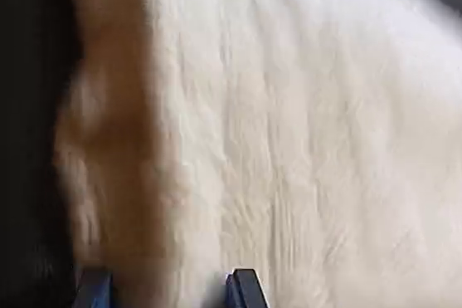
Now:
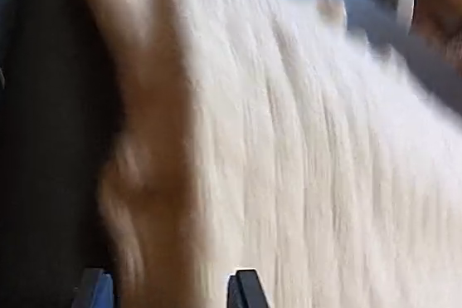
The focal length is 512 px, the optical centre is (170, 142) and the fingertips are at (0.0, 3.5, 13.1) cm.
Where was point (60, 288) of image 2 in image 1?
[28, 262]
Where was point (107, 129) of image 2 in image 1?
[64, 73]
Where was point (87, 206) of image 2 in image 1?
[43, 160]
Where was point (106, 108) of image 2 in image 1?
[65, 53]
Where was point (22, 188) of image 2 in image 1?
out of view
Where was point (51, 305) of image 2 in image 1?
[20, 279]
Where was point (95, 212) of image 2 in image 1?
[52, 166]
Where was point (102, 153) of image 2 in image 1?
[58, 98]
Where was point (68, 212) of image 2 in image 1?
[23, 169]
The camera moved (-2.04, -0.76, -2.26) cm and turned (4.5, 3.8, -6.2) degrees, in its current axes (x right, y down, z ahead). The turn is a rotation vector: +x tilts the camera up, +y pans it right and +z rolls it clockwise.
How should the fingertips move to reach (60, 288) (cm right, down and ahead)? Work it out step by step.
Match in image 1: (28, 262)
Lens distortion: small
Corrected for the turn = (28, 262) rotated by (-4.5, -3.8, 6.2) degrees = (-28, 290)
Parallax in x = -28 - 60 = -88 px
Pixels from centre = -28 - 170 = -198 px
Depth = (focal length * move right - pixels from centre * move ahead) / parallax = (512 * (-2.04) - (-198) * (-2.26)) / (-88) = (-1044.48 - 447.48) / (-88) = -1491.96 / (-88) = 17.0 cm
Right of the camera ≈ -3.8 cm
Down from the camera ≈ 5.0 cm
Offset = (right, down, depth) - fingertips = (-3.8, 5.0, 17.0) - (0.0, 3.5, 13.1) = (-3.8, 1.5, 3.9) cm
Between the fingers? no
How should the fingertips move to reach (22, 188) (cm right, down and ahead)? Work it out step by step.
Match in image 1: out of view, so can't triangulate
Depth by eye ≈ 18.7 cm
Right of the camera ≈ -5.6 cm
Down from the camera ≈ 1.7 cm
Offset = (right, down, depth) - fingertips = (-5.6, 1.7, 18.7) - (0.0, 3.5, 13.1) = (-5.6, -1.8, 5.6) cm
Between the fingers? no
